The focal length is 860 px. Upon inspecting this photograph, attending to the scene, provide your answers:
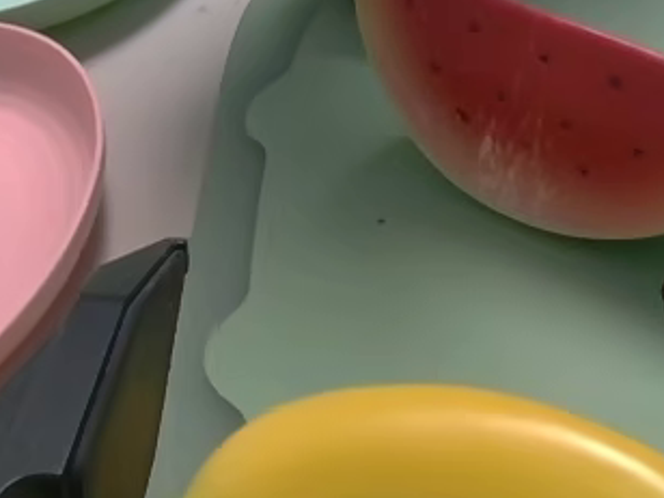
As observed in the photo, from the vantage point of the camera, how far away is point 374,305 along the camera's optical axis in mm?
255

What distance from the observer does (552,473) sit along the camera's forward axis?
0.181m

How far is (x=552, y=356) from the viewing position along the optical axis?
23.1cm

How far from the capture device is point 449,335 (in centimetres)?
24.3

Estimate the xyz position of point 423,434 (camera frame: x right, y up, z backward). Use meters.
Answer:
(0.021, -0.042, -0.192)

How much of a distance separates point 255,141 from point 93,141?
0.186 feet

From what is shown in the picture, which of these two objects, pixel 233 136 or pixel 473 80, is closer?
pixel 473 80

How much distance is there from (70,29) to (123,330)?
30.8 centimetres

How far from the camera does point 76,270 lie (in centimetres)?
28.9

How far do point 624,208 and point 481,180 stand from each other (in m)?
0.043

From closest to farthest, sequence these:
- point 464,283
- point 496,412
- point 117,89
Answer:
point 496,412 < point 464,283 < point 117,89

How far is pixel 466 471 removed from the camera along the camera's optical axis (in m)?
0.187

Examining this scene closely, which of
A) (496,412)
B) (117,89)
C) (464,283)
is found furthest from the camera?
(117,89)

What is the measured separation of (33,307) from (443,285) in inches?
4.82

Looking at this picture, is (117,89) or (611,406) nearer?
(611,406)

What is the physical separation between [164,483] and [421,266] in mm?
97

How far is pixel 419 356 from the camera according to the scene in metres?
0.241

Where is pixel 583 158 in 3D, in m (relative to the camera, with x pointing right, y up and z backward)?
(0.067, 0.024, -0.225)

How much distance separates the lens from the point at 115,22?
370mm

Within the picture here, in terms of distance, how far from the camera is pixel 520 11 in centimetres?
21.8

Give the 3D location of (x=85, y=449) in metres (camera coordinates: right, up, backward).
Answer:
(-0.024, -0.019, -0.082)

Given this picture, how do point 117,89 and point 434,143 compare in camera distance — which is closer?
point 434,143

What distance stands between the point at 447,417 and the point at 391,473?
18 millimetres
